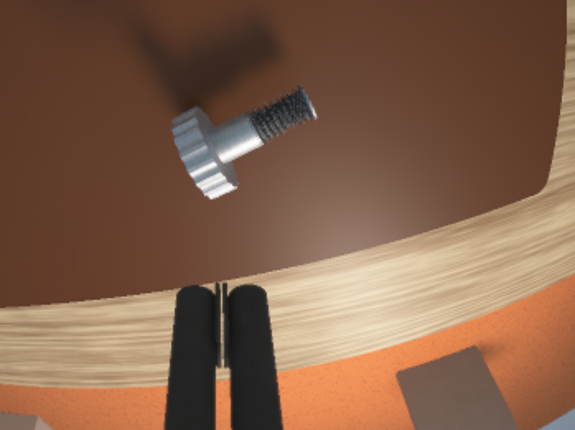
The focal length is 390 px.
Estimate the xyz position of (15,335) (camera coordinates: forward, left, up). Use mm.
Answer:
(243, 203, -103)

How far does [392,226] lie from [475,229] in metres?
0.071

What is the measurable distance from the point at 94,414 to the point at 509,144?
6.273 ft

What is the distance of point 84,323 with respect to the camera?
24.1 cm

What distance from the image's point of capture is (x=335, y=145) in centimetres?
19.1

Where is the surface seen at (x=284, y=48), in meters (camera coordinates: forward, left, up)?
(0.158, 0.000, 0.071)

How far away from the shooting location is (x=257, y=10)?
146 millimetres

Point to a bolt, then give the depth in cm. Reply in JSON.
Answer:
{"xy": [233, 139], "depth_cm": 15.0}

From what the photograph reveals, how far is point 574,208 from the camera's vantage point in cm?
26.9

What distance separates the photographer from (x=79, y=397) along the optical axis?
4.636 ft

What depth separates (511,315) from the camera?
61.86 inches

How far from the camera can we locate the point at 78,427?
160.3 cm

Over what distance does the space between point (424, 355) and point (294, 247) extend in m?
1.588

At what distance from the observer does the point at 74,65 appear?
143 millimetres
